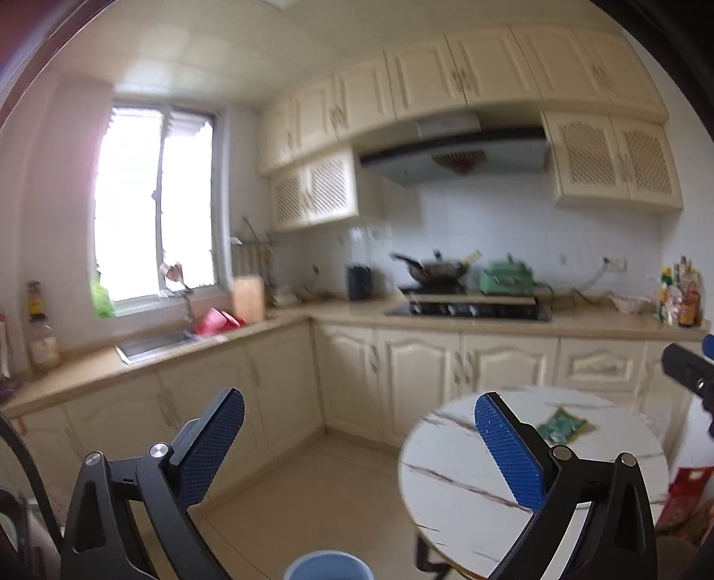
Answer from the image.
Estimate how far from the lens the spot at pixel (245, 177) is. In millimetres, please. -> Approximately 1695 mm.
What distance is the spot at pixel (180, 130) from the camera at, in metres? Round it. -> Approximately 1.35 m.
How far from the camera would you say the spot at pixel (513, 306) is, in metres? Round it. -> Approximately 1.19 m.
